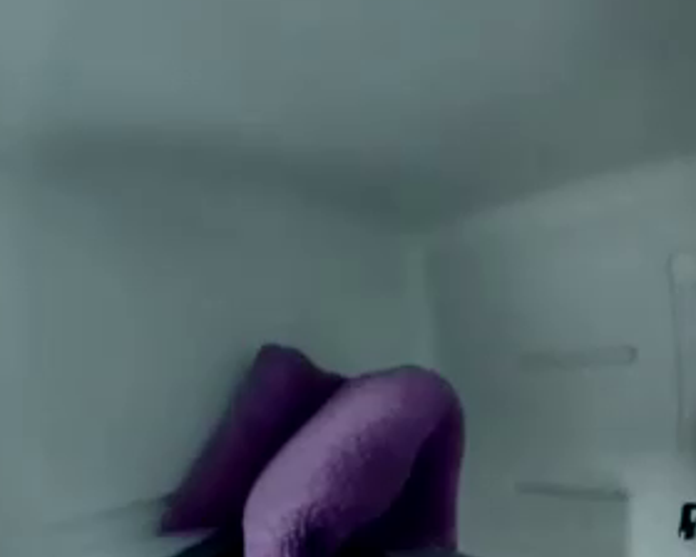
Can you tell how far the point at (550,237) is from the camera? Seen from the camera, the point at (550,237) lies at a depth of 16.1 cm.
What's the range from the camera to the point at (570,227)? The photo places the point at (570,227) at a depth of 15.5 cm.
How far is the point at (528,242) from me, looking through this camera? The point at (528,242) lies at roughly 16.8 cm from the camera.
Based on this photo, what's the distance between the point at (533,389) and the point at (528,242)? The point at (528,242) lies at a distance from the point at (533,389) of about 6.5 cm.
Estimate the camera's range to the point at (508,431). Measured from the camera, the point at (508,431) is 16.5 cm away.
